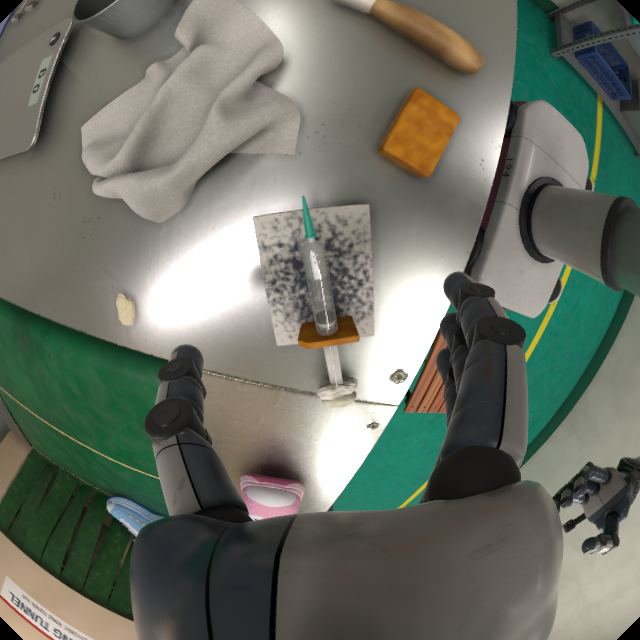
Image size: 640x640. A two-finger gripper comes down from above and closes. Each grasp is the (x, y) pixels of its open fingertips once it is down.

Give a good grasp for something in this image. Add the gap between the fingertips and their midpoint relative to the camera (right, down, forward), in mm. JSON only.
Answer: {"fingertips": [[378, 113], [449, 157]], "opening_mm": 63, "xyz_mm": [70, -135, 150]}

